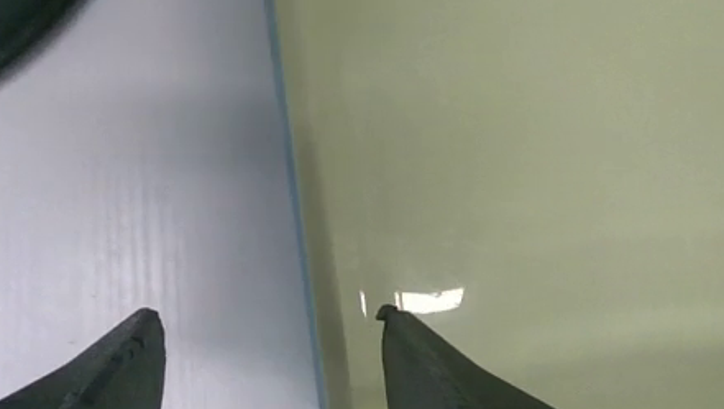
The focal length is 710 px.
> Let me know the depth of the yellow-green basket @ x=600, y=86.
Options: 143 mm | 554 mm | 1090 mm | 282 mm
282 mm
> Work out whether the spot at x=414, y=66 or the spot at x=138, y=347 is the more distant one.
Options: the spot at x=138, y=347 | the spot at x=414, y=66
the spot at x=414, y=66
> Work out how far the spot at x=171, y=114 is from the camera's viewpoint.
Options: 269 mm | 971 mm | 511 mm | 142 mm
269 mm
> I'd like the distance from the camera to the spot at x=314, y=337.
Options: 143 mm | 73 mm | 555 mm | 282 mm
282 mm
